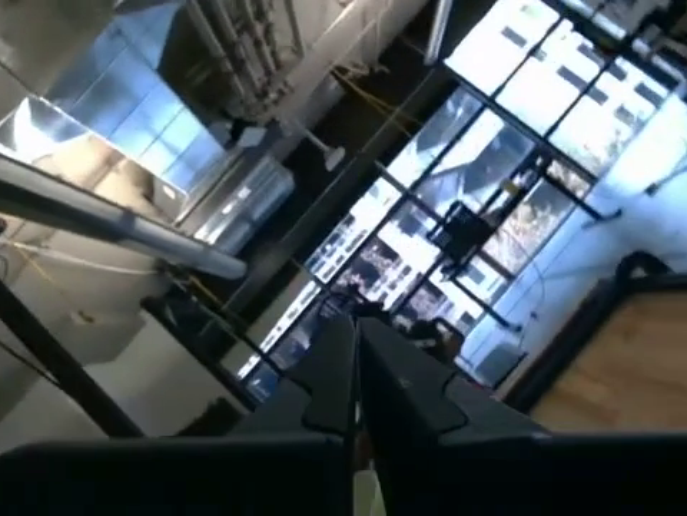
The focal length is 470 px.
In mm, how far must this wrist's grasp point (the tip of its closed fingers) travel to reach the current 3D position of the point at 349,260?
4509

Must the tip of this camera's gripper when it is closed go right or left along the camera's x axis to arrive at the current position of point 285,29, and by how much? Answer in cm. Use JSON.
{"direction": "left", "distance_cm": 45.8}

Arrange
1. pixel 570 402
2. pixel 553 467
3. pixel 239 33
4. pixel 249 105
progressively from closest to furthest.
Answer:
1. pixel 553 467
2. pixel 570 402
3. pixel 239 33
4. pixel 249 105

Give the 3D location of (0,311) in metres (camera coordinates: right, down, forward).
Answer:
(-0.592, 0.093, 0.775)

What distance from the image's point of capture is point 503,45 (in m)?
4.562

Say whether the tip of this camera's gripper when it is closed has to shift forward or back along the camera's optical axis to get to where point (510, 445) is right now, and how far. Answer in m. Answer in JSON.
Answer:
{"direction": "back", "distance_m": 0.064}

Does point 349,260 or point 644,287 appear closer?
point 644,287

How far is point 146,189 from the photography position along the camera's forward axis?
358.0cm

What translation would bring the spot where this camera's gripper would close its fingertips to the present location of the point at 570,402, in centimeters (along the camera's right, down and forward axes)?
(31.0, 18.2, 55.1)

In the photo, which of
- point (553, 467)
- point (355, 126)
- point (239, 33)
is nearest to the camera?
point (553, 467)

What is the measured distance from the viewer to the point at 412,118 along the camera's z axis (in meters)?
4.656

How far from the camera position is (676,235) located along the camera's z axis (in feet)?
9.525

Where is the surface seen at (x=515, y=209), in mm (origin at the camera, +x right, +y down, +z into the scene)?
(1608, -450, 4422)

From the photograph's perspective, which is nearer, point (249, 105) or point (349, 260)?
point (249, 105)

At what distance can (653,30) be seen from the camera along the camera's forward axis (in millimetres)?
3406

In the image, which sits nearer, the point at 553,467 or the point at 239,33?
the point at 553,467

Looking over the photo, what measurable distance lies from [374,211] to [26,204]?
129.85 inches

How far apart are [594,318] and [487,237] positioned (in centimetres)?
379.9

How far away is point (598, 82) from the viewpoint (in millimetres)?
4361

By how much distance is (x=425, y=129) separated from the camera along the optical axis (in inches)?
182.50

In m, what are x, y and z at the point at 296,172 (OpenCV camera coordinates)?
(-0.481, -0.876, 4.781)

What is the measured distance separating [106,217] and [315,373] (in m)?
2.464

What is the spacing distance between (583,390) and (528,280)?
153.14 inches

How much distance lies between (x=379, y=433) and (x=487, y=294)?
14.818 ft

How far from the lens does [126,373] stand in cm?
459.8

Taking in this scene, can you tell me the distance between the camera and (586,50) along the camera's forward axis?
14.500 feet

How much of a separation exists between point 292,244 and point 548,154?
257.6 cm
